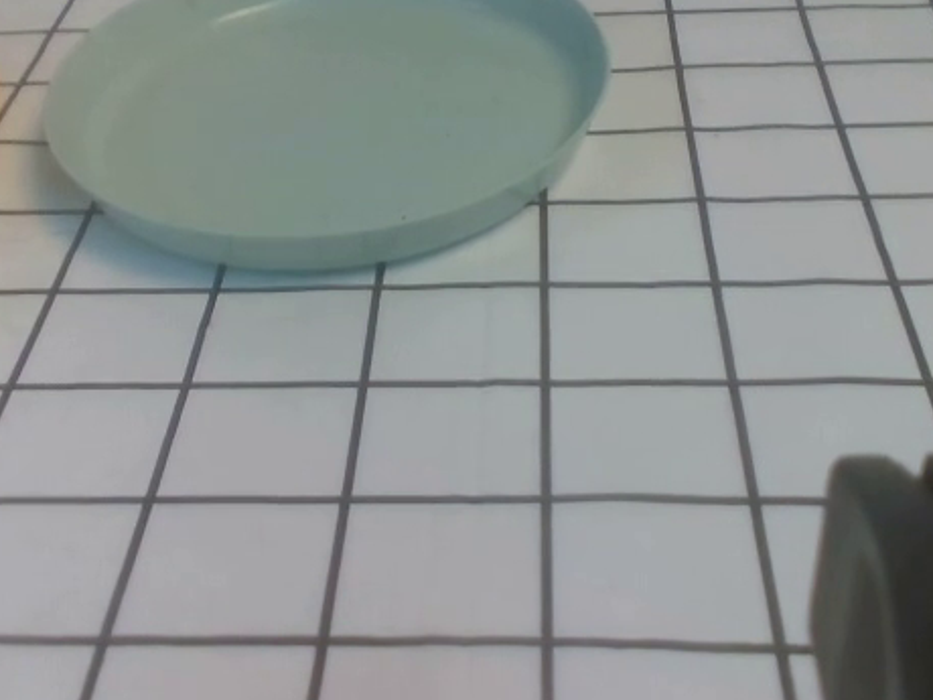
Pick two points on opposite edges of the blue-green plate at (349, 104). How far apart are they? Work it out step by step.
Real size ≈ 18.2 cm
Opposite edges: (46, 136), (605, 80)
Size in the image = √((605 - 46)² + (136 - 80)²) = 562 px
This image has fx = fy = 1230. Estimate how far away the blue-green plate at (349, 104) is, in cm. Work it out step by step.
Depth = focal length · real size / size in the image = 1230 · 18.2 / 562 = 39.8 cm
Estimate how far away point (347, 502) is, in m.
0.29
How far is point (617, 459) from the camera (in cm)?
29.9
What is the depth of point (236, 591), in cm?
27.6
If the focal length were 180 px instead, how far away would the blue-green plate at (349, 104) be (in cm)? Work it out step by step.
Depth = focal length · real size / size in the image = 180 · 18.2 / 562 = 5.8 cm
